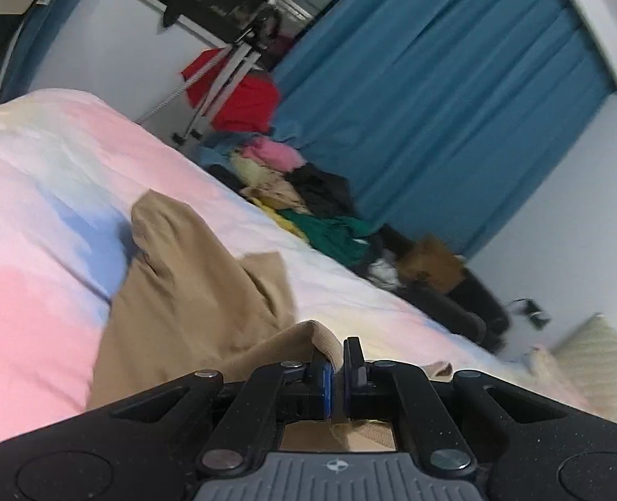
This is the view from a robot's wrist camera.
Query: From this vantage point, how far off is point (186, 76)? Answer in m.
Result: roughly 1.41 meters
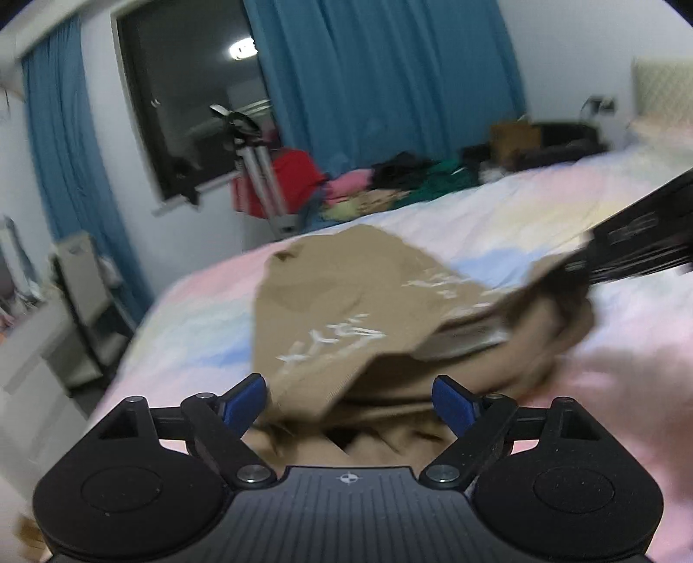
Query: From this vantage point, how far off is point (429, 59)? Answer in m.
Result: roughly 1.39 meters
